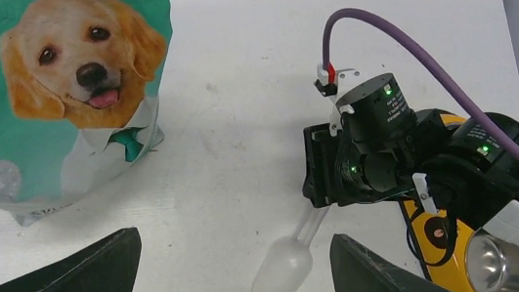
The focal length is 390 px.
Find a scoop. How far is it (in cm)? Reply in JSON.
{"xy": [283, 271], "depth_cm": 55.1}
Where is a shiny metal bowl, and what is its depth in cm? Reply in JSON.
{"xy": [500, 270], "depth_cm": 63.4}
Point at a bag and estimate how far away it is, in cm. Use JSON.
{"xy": [51, 44], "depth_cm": 24.6}
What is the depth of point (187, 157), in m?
0.541
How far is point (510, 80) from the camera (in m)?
0.735
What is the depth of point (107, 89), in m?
0.297
